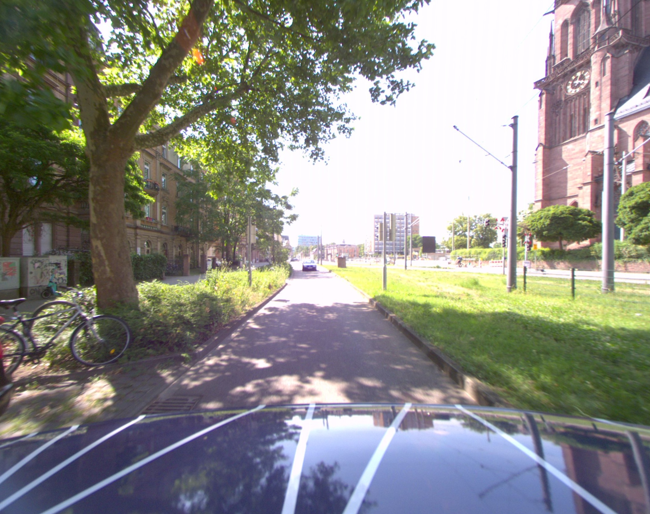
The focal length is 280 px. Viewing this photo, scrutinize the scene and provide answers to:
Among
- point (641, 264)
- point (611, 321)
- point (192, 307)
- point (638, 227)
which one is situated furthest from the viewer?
point (641, 264)

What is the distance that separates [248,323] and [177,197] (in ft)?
104

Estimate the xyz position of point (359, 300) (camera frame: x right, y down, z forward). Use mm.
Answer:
(1261, 1635, 10670)

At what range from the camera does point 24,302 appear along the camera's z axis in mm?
8855

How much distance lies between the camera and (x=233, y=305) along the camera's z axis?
795cm

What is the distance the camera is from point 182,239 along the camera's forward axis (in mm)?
34342

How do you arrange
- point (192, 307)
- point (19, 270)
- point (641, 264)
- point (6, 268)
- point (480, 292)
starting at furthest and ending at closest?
point (641, 264), point (480, 292), point (19, 270), point (6, 268), point (192, 307)

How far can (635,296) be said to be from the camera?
41.0ft

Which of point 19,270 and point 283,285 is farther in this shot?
point 283,285

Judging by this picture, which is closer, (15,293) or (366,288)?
(15,293)

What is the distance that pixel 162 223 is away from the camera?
29864 millimetres

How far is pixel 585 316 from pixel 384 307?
16.6 ft

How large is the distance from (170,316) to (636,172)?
168 feet

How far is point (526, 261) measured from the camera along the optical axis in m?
33.2

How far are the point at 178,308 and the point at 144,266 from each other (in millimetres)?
13097

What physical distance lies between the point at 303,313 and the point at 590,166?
164 ft

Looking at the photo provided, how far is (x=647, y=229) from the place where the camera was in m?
23.6

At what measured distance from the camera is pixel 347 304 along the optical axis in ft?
32.6

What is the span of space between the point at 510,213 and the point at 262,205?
1149 inches

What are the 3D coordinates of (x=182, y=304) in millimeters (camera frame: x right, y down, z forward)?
(-2938, 976, 5660)

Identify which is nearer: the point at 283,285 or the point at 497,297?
the point at 497,297

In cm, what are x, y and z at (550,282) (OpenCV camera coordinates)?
(1390, 162, 1829)

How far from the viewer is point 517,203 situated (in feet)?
39.6
